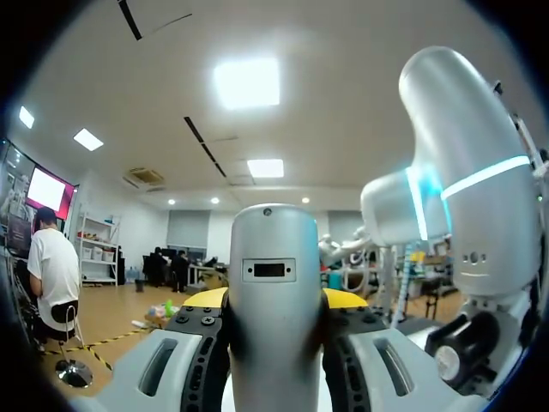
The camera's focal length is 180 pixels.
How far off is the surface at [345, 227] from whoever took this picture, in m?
It's roughly 5.107 metres from the lens.
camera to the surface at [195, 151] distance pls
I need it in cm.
It's 257.7 centimetres away.
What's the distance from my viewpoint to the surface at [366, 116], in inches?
I'd say 72.8 inches.
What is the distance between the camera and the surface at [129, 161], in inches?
Estimated at 99.4 inches.
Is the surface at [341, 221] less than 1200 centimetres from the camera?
yes
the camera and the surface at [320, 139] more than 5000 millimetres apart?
no
